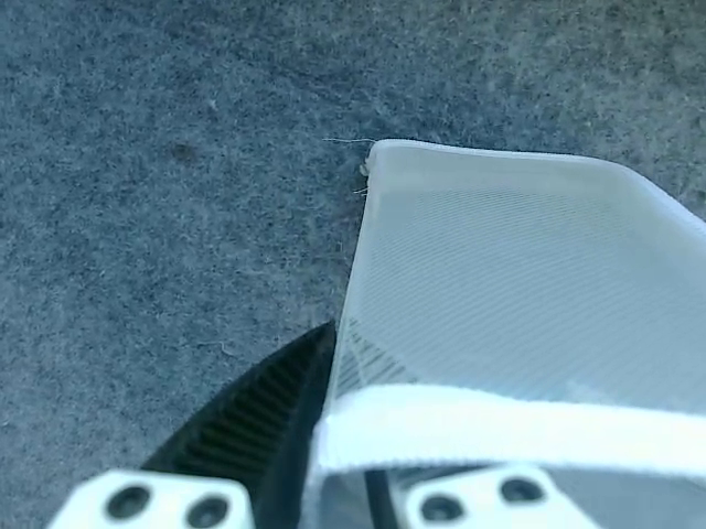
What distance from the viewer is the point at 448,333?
9.79 inches

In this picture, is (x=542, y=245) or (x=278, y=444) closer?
(x=278, y=444)

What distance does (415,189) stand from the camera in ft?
0.867

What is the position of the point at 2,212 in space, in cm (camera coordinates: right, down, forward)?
(-20.3, -3.4, 28.7)

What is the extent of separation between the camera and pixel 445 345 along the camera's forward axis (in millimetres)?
249

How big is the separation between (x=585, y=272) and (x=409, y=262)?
8.8 cm

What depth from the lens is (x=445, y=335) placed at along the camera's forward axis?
0.249 metres

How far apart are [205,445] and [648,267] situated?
240 millimetres

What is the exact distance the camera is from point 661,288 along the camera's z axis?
0.811 ft

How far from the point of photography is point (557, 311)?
9.77 inches

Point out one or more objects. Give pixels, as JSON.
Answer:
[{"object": "mesh pouch", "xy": [519, 298]}]

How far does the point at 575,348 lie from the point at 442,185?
0.349ft

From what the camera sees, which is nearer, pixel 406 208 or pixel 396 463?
pixel 396 463

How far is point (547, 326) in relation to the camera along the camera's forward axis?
0.813 feet

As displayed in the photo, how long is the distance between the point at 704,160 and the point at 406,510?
28.3 cm

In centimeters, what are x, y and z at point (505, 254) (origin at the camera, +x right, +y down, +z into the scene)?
(7.7, -0.9, 25.1)

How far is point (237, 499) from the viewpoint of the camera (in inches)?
2.88
